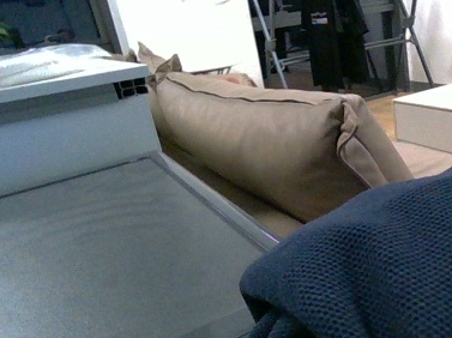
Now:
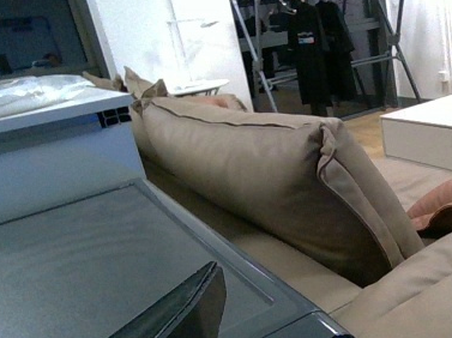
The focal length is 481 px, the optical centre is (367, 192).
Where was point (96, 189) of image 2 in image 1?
[112, 161]
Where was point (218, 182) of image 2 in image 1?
[234, 159]
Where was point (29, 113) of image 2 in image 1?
[46, 81]
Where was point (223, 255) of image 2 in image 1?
[243, 227]
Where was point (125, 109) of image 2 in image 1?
[142, 81]
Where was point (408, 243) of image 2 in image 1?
hidden
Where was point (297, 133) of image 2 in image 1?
[317, 109]
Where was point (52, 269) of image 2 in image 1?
[69, 238]
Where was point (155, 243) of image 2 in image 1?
[174, 215]
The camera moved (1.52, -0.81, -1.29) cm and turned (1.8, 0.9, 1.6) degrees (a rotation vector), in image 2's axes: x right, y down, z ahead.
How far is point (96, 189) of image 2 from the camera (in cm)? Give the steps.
In image 1: (112, 161)
Lens distortion: small
Without the rotation = (112, 161) rotated by (-1.8, -0.9, -1.6) degrees = (102, 183)
Disparity in x = 102 - 96 = 6 px, too small to triangulate
Estimated depth ~ 62.3 cm
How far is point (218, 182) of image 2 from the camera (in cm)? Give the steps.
In image 1: (234, 159)
Lens distortion: small
Without the rotation = (234, 159) rotated by (-1.8, -0.9, -1.6) degrees = (225, 178)
Disparity in x = 225 - 218 = 7 px, too small to triangulate
Estimated depth ~ 76.0 cm
